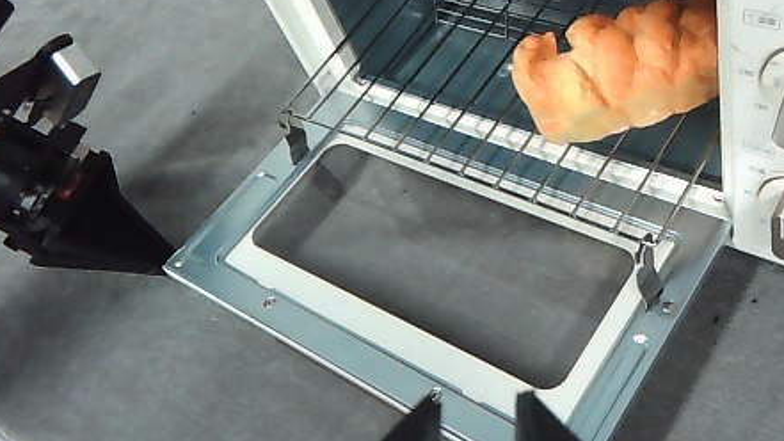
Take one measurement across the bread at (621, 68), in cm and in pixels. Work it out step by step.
Physical size: about 5.8 cm
Edges: (607, 14), (637, 128)
Apparent size = sqrt((637 - 607)^2 + (128 - 14)^2) = 118 px
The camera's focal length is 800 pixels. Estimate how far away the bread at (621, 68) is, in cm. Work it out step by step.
Depth = focal length * physical size / apparent size = 800 * 5.8 / 118 = 39.3 cm
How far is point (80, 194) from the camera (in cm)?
46.7
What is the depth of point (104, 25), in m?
0.745
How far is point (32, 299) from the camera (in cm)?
55.7
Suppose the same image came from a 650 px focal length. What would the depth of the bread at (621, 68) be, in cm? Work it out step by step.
Depth = focal length * physical size / apparent size = 650 * 5.8 / 118 = 31.9 cm
